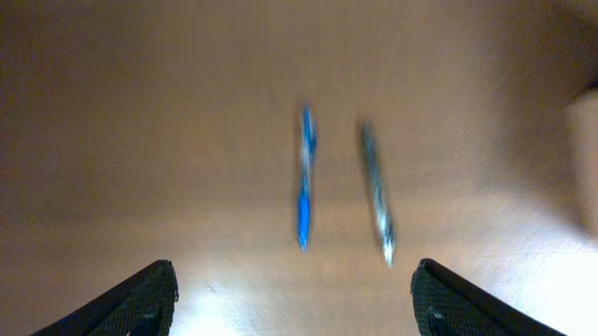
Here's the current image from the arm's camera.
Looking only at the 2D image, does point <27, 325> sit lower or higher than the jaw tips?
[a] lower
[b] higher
[a] lower
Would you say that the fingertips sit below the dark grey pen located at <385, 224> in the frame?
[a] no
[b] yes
[b] yes
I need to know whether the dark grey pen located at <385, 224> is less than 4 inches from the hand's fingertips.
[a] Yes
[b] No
[b] No
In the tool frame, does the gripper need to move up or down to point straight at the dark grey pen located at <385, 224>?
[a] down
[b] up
[a] down
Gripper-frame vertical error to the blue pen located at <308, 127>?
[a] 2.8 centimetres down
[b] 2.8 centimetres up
[a] 2.8 centimetres down
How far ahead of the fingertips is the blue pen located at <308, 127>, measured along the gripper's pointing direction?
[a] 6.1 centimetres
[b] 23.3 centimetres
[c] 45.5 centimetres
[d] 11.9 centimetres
[b] 23.3 centimetres
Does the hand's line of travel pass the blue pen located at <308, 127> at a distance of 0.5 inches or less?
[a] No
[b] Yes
[a] No
